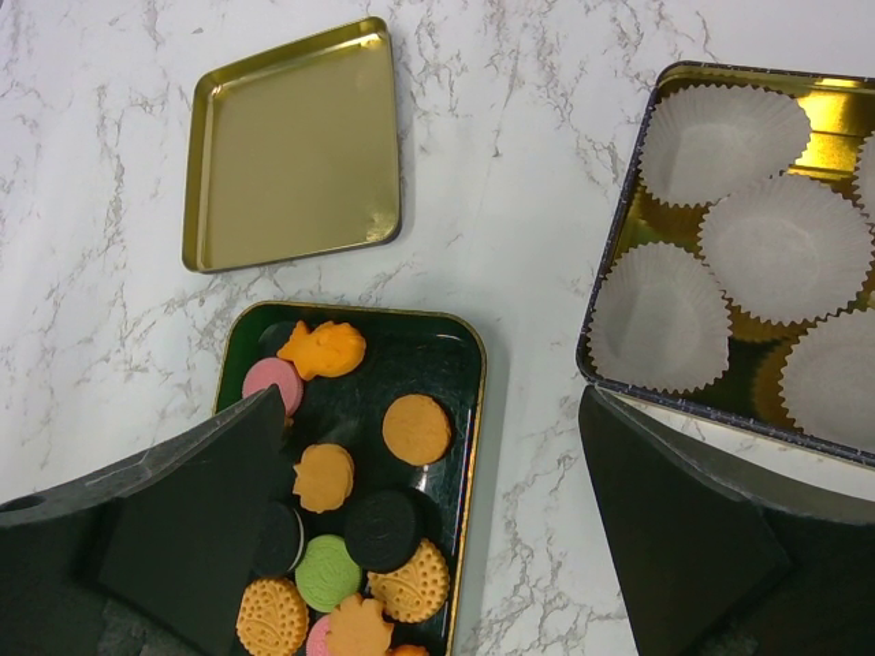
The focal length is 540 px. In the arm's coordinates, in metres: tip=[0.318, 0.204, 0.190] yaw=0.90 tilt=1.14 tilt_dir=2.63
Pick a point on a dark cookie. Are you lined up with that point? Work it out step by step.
Dark cookie: pixel (384, 532)
Spot straight below the gripper: (528, 433)
Error right in the image ≈ -0.080 m
Error up in the image ≈ -0.054 m
Image right, in the arm's axes = (cos(yaw), sin(yaw)) = (cos(0.90), sin(0.90)) = (0.622, 0.783)
Image up, in the arm's axes = (-sin(yaw), cos(yaw)) = (-0.783, 0.622)
Move = error right · image right + error up · image up = -0.080 · (0.622, 0.783) + (-0.054) · (-0.783, 0.622) = (-0.007, -0.096) m
Target = tip + move = (0.318, 0.204) + (-0.007, -0.096) = (0.311, 0.108) m
Distance to move = √((-0.007)² + (-0.096)²) = 0.096 m
Lined up (within 0.02 m)? 0.096 ≥ 0.02, so no
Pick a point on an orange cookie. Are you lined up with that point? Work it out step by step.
Orange cookie: pixel (414, 422)
Spot straight below the gripper: (528, 433)
Error right in the image ≈ -0.065 m
Error up in the image ≈ 0.007 m
Image right, in the arm's axes = (cos(yaw), sin(yaw)) = (cos(0.90), sin(0.90)) = (0.622, 0.783)
Image up, in the arm's axes = (-sin(yaw), cos(yaw)) = (-0.783, 0.622)
Move = error right · image right + error up · image up = -0.065 · (0.622, 0.783) + 0.007 · (-0.783, 0.622) = (-0.046, -0.047) m
Target = tip + move = (0.318, 0.204) + (-0.046, -0.047) = (0.272, 0.157) m
Distance to move = √((-0.046)² + (-0.047)²) = 0.066 m
Lined up (within 0.02 m)? 0.066 ≥ 0.02, so no
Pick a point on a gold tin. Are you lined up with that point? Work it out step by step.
Gold tin: pixel (293, 146)
Spot straight below the gripper: (528, 433)
Error right in the image ≈ -0.167 m
Error up in the image ≈ 0.217 m
Image right, in the arm's axes = (cos(yaw), sin(yaw)) = (cos(0.90), sin(0.90)) = (0.622, 0.783)
Image up, in the arm's axes = (-sin(yaw), cos(yaw)) = (-0.783, 0.622)
Move = error right · image right + error up · image up = -0.167 · (0.622, 0.783) + 0.217 · (-0.783, 0.622) = (-0.274, 0.004) m
Target = tip + move = (0.318, 0.204) + (-0.274, 0.004) = (0.044, 0.208) m
Distance to move = √((-0.274)² + 0.004²) = 0.274 m
Lined up (within 0.02 m)? 0.274 ≥ 0.02, so no
